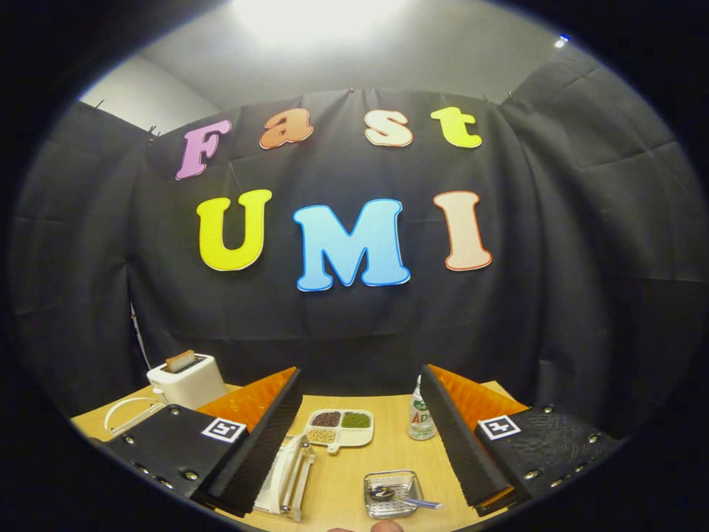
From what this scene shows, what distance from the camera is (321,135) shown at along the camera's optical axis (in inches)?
28.86

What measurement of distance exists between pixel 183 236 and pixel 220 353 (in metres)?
0.509

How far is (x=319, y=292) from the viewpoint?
715mm

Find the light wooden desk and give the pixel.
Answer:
[344, 473]

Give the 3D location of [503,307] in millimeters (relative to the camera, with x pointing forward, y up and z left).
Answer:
(676, -150, -486)

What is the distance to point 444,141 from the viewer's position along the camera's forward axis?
0.720 meters

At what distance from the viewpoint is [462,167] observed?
71.3 centimetres

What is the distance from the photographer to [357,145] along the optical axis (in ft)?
2.388

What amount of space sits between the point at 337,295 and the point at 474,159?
0.723m

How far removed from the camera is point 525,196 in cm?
66.0

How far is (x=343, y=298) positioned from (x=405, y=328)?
216 mm

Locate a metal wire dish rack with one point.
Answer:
(393, 496)

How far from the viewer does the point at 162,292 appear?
72.4cm

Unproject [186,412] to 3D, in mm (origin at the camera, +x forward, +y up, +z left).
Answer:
(63, -69, 72)

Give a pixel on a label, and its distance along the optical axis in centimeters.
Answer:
(419, 417), 35.2 centimeters

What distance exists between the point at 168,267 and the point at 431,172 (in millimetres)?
1027

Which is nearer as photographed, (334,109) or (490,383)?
(490,383)

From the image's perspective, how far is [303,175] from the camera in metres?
0.729

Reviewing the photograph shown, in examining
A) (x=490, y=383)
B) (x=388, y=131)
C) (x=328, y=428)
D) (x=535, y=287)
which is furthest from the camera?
(x=388, y=131)

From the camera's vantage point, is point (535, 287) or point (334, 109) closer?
point (535, 287)
